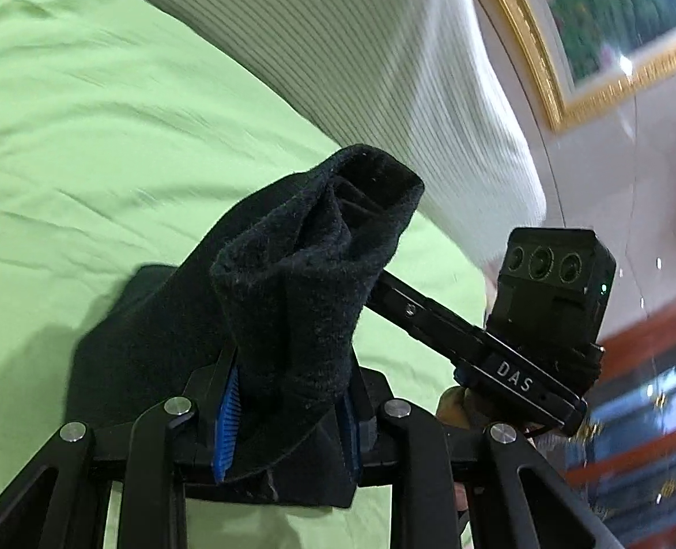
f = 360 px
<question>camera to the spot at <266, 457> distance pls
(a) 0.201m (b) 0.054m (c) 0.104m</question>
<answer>c</answer>
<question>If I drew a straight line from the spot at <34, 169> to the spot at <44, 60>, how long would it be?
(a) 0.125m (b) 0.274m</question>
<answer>a</answer>
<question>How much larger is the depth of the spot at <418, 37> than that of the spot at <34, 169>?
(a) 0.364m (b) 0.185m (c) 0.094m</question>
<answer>b</answer>
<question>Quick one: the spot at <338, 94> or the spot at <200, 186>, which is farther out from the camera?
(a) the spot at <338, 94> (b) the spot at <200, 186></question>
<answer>a</answer>
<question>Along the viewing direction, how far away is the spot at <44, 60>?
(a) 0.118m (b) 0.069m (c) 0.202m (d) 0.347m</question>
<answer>c</answer>
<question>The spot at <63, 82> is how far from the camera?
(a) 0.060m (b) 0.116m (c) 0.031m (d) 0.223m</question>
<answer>d</answer>
